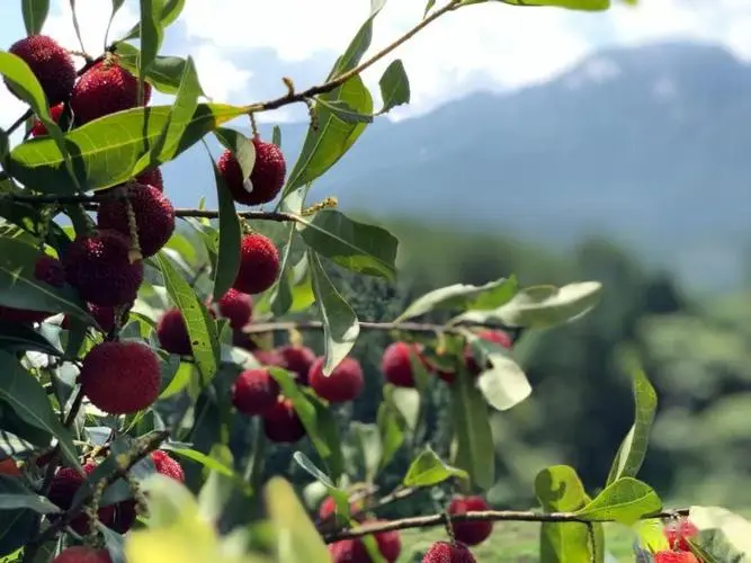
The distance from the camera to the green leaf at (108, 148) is 0.491 metres.
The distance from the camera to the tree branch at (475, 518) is 0.628 metres.
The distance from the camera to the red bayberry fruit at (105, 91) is 0.520 metres.
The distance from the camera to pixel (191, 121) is 0.487 metres.
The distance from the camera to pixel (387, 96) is 0.558 metres.
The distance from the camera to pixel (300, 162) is 0.629 metres.
